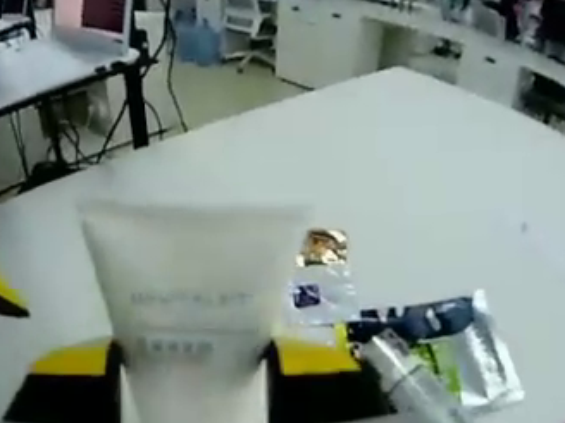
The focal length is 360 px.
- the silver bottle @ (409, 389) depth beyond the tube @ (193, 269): 11.7 cm.
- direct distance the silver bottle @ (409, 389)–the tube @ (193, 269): 19.4 cm.
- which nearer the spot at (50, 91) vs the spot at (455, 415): The spot at (455, 415).
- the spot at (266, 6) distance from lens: 287.3 cm.
